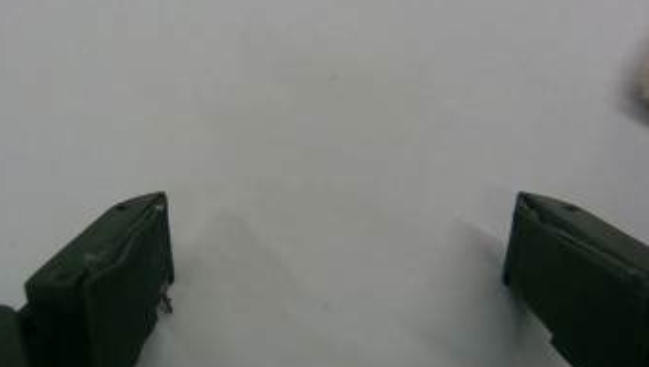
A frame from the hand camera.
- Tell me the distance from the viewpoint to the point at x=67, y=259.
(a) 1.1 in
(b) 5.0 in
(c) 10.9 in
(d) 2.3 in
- (d) 2.3 in
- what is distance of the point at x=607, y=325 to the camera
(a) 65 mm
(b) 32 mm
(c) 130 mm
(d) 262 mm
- (a) 65 mm
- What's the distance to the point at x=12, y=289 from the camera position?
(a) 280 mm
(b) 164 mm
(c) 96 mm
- (c) 96 mm
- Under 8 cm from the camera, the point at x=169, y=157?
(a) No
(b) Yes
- (a) No
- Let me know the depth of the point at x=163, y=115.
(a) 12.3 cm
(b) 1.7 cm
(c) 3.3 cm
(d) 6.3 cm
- (a) 12.3 cm
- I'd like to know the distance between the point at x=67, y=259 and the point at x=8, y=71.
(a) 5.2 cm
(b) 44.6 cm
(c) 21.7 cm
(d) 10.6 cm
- (d) 10.6 cm
